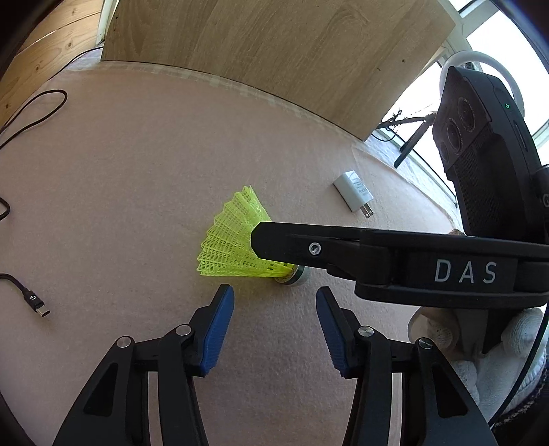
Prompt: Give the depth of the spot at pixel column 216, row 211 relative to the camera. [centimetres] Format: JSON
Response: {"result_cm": 16.7}

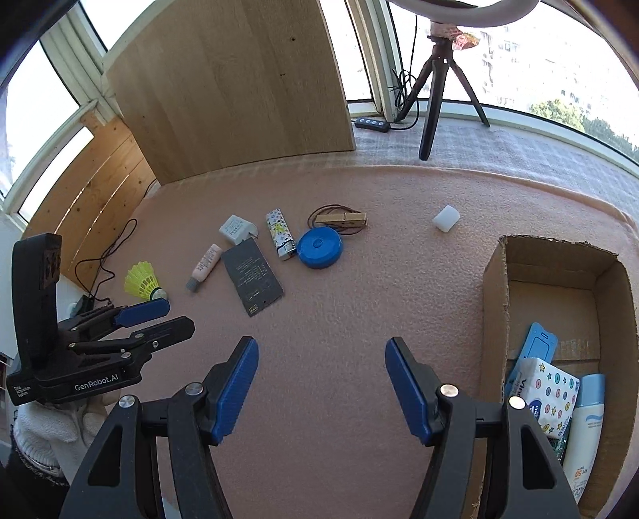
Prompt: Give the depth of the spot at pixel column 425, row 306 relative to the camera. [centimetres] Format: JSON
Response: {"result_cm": 21.4}

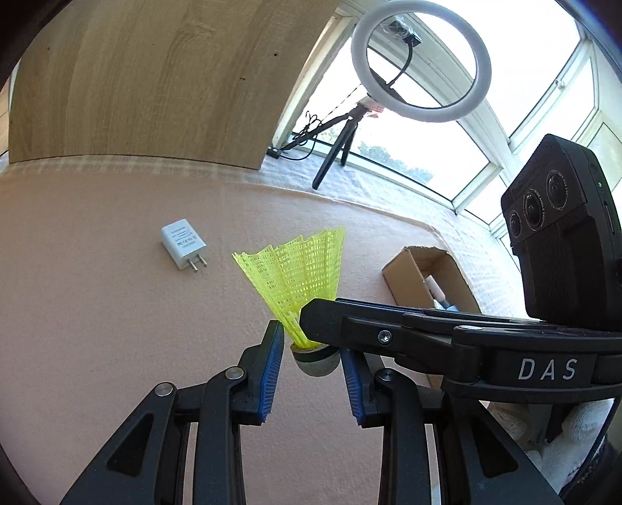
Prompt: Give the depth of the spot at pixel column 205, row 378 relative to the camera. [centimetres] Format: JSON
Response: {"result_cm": 18.1}

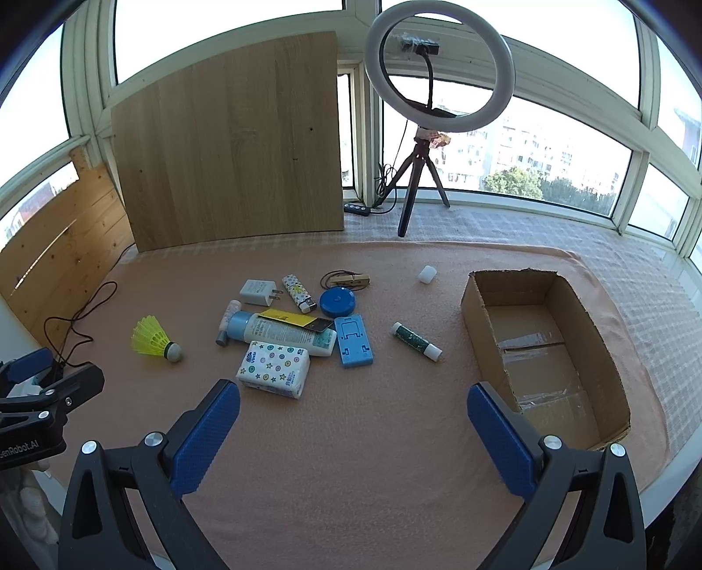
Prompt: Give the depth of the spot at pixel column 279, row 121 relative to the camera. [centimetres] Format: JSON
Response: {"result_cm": 39.7}

